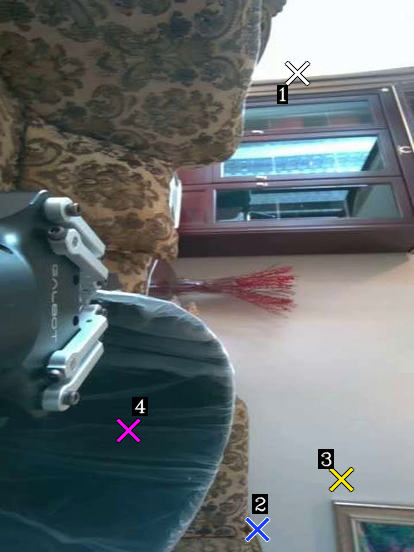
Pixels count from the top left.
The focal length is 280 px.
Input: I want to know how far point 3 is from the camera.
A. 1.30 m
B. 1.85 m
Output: B. 1.85 m
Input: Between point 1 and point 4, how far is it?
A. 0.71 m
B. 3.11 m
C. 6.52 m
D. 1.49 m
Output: B. 3.11 m
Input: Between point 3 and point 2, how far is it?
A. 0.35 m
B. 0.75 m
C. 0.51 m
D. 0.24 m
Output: C. 0.51 m
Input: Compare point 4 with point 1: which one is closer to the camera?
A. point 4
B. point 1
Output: A. point 4
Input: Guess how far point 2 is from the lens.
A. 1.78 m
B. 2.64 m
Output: A. 1.78 m
